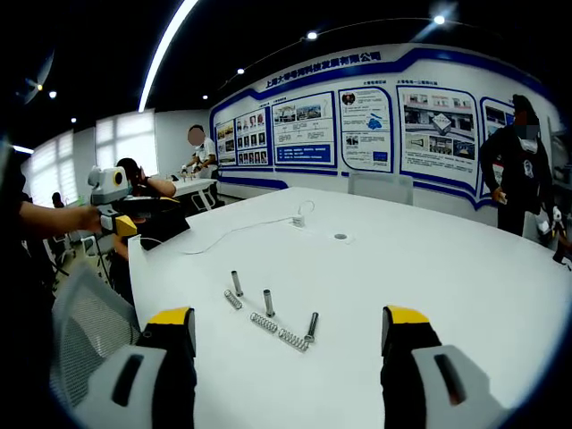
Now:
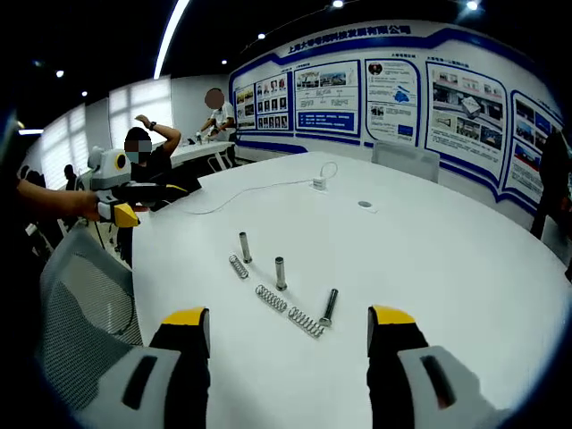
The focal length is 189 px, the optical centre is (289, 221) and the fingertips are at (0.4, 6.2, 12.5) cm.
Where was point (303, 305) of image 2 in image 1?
[290, 326]
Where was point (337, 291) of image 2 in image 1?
[317, 314]
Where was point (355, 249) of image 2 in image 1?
[332, 278]
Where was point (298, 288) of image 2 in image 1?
[284, 314]
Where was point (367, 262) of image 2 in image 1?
[343, 287]
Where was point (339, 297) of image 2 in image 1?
[319, 318]
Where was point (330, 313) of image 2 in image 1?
[312, 331]
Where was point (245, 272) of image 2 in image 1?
[239, 303]
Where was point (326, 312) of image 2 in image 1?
[309, 331]
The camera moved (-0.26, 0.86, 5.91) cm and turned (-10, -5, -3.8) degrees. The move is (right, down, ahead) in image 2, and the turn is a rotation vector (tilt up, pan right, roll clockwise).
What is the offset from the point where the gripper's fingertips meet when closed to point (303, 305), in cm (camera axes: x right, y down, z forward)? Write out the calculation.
Match in image 1: (290, 326)
Lens distortion: too large to triangulate
Depth by eye ~ 24.6 cm
Right of the camera ~ 2.0 cm
Down from the camera ~ 11.8 cm
From the fingertips = (right, down, depth) - fingertips = (2.0, 11.8, 24.6) - (0.4, 6.2, 12.5) = (1.6, 5.6, 12.1) cm
Between the fingers? no
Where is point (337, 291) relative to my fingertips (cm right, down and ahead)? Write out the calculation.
Match in image 1: (317, 314)
Lens distortion: too large to triangulate
Depth by eye ~ 25.2 cm
Right of the camera ~ 7.0 cm
Down from the camera ~ 10.2 cm
From the fingertips = (right, down, depth) - fingertips = (7.0, 10.2, 25.2) - (0.4, 6.2, 12.5) = (6.6, 4.0, 12.7) cm
Between the fingers? no
